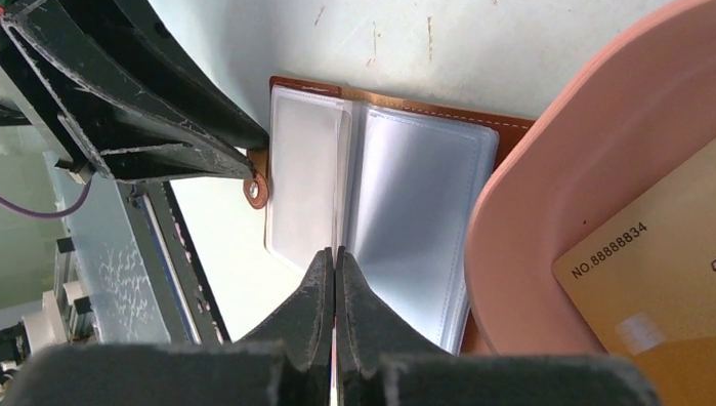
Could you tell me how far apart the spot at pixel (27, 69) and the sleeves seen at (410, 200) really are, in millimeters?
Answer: Looks like 186mm.
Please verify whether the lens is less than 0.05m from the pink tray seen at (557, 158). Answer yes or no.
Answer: no
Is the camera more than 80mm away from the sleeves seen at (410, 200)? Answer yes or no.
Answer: yes
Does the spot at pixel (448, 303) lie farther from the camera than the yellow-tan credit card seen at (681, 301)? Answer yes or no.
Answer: yes
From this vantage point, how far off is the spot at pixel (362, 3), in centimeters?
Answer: Close to 18.8cm.
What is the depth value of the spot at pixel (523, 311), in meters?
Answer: 0.128m or so.
